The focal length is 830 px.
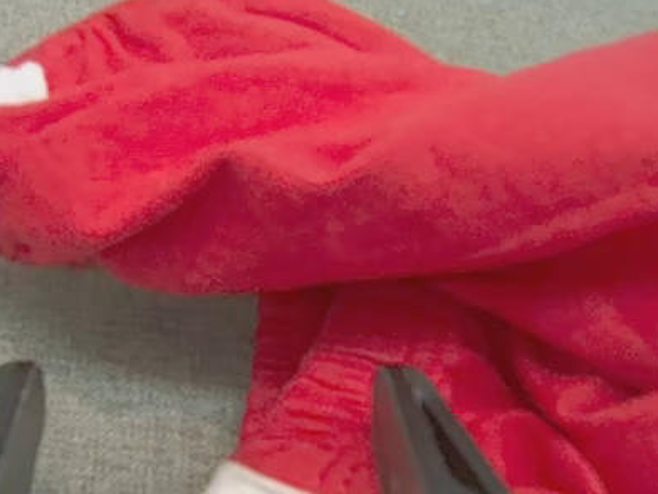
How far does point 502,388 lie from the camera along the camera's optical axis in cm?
13.1

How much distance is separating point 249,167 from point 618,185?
4.8 cm

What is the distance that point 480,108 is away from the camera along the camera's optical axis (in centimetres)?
11.6

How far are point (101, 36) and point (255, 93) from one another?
32 millimetres

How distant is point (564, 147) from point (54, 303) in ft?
0.267

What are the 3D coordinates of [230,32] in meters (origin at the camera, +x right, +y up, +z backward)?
(-0.016, 0.035, -0.138)

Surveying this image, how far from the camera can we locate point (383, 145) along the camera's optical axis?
0.364ft

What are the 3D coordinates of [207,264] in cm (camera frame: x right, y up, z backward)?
(-1.7, -0.2, -11.2)

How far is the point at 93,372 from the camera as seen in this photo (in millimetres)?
127

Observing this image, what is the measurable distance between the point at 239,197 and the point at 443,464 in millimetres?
43

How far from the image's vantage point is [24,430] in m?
0.088

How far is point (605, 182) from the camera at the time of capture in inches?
4.52

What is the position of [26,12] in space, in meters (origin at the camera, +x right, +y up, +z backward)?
(-0.071, 0.056, -0.192)

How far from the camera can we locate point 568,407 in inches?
4.98

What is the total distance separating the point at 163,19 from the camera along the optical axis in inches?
5.46

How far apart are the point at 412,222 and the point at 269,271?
2.0 centimetres

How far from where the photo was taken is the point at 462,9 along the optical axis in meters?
0.253
